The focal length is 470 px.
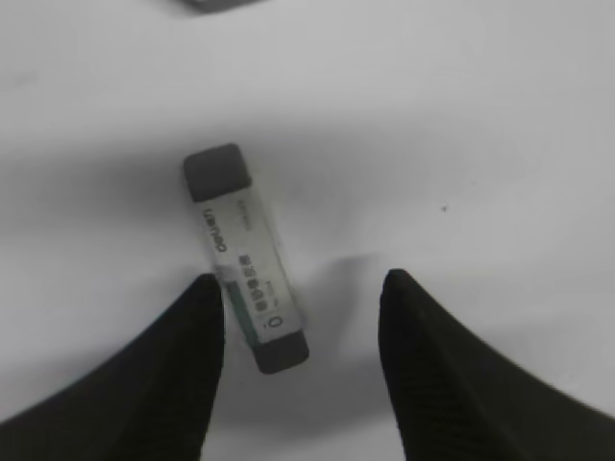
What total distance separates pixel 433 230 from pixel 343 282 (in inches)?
1.10

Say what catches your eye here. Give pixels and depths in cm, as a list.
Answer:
- eraser (247, 256): 11.7 cm

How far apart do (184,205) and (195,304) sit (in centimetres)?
2.9

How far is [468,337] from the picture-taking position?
88 millimetres

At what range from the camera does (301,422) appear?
14.1cm

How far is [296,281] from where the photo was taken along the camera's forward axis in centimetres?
12.7

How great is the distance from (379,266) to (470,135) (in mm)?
41

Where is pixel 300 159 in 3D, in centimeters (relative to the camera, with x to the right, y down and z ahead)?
(-0.2, -1.3, 11.7)

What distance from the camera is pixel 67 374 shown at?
128mm

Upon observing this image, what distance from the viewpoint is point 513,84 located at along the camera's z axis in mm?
117

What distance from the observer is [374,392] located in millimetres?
141

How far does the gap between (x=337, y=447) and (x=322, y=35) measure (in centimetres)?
11.8

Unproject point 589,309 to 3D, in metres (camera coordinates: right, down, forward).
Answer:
(0.082, 0.028, 0.139)

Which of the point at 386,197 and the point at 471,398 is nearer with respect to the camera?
the point at 471,398

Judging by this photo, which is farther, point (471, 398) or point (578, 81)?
point (578, 81)

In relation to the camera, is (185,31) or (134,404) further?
(185,31)

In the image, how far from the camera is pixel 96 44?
10.5cm

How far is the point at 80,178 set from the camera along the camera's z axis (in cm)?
11.3
